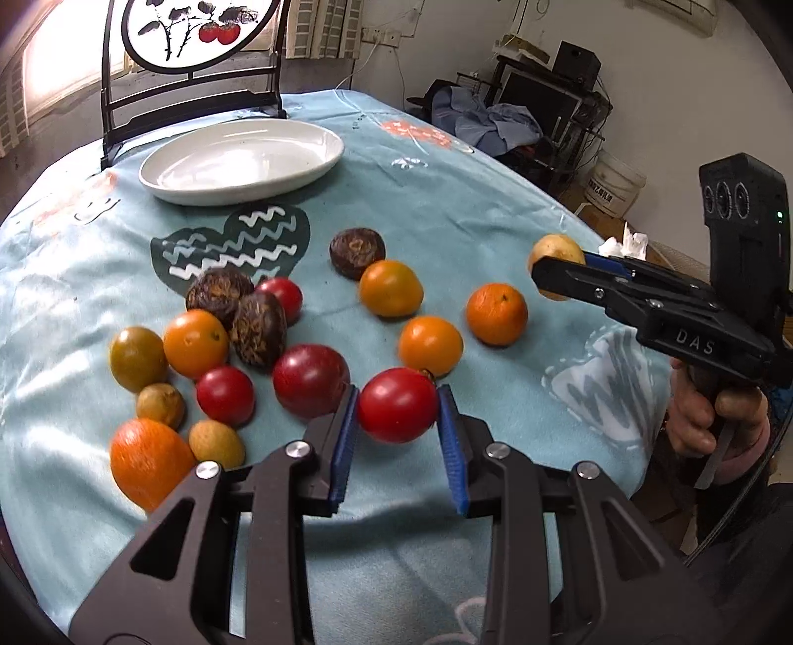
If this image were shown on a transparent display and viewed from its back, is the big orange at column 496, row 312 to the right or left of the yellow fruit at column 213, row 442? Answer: left
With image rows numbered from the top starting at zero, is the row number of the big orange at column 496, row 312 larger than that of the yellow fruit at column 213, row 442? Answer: no
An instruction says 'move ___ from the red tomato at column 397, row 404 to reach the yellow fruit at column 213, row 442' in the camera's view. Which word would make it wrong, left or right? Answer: right
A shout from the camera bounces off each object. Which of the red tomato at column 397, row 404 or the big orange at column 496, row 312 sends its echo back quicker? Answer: the red tomato
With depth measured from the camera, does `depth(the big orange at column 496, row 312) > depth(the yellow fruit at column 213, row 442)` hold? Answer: yes
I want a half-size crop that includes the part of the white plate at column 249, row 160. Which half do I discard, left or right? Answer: right
